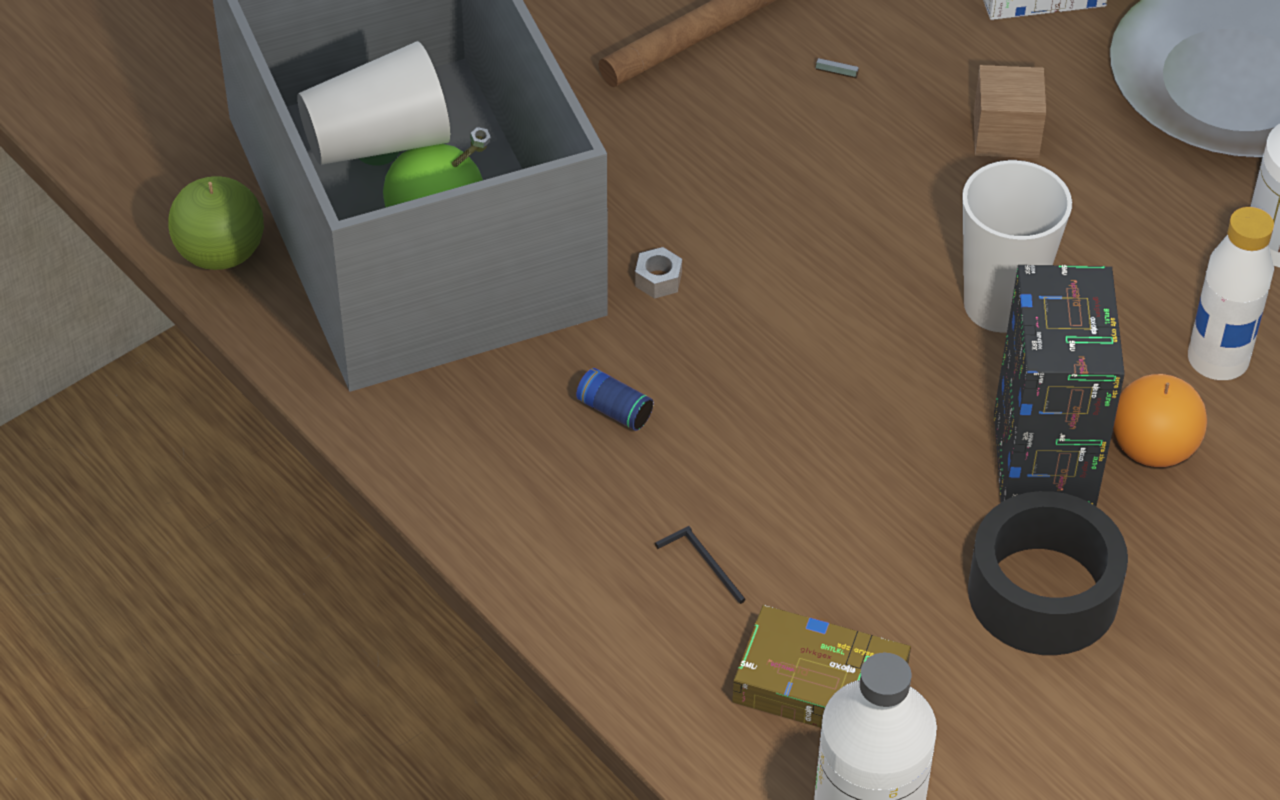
In this image, the depth of the battery at (615, 399) is roughly 6.7 ft.
Seen from the camera, the spot at pixel (1165, 67) lies at a depth of 7.5 ft.
From where the picture was taken, the cube at (1009, 111) is about 7.2 ft away.
